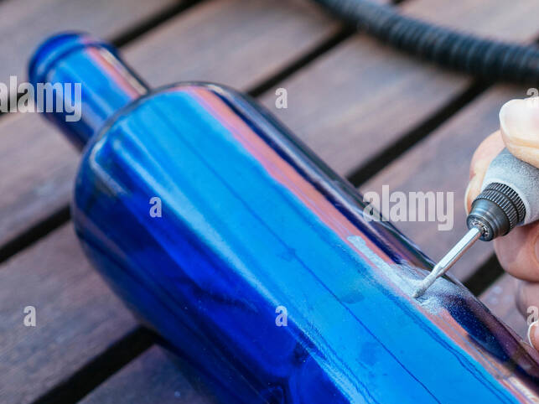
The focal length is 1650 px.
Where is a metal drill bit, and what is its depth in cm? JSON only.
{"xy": [449, 259], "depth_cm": 55.6}
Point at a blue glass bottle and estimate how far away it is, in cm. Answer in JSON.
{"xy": [318, 294], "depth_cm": 53.2}
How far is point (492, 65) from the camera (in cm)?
77.3
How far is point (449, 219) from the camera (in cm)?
69.3
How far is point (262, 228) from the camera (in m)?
0.549
